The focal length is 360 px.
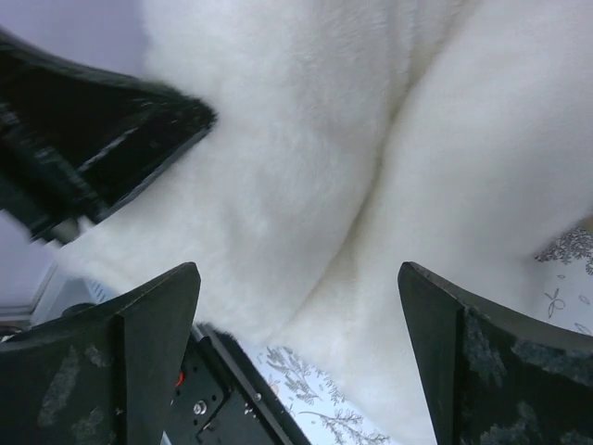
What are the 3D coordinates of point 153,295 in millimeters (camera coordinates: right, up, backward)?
(-43, -20, -107)

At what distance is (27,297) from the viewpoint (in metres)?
0.62

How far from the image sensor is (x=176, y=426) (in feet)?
1.34

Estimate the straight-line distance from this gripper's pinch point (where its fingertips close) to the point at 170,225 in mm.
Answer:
81

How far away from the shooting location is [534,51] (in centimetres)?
20.4

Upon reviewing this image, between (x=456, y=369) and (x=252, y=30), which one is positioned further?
(x=252, y=30)

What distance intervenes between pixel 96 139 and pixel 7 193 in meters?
0.04

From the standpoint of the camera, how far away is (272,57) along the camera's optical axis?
0.559ft

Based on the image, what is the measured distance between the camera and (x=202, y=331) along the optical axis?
0.42m

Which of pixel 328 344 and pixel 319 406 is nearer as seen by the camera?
pixel 328 344

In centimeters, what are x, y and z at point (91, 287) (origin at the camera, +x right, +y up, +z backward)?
(-32.0, -9.4, -55.0)

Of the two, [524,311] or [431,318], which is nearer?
[431,318]

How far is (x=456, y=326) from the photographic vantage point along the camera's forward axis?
0.314ft

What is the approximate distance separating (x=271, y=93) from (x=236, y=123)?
23 millimetres

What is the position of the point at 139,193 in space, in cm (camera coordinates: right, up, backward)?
(-7.7, 1.6, -17.4)

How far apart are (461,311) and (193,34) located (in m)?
0.16

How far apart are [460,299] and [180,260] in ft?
0.49

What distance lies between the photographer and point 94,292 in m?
0.54

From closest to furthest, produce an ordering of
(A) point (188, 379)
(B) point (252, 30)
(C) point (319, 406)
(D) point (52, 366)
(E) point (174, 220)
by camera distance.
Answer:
(D) point (52, 366) < (B) point (252, 30) < (E) point (174, 220) < (C) point (319, 406) < (A) point (188, 379)

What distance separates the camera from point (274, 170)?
0.637ft

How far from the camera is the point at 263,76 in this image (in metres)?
0.17

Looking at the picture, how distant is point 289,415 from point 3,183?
1.024 ft

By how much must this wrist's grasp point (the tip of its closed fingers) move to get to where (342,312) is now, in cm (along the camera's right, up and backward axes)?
(3.0, -3.8, -9.2)

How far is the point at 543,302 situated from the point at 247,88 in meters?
0.25

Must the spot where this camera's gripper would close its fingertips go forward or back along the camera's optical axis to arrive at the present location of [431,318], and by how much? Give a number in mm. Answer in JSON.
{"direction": "back", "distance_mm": 35}

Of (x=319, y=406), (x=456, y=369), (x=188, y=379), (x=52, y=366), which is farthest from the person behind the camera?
(x=188, y=379)

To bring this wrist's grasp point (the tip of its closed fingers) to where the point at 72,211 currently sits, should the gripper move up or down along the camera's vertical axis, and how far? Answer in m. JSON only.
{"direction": "up", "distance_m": 0.025}
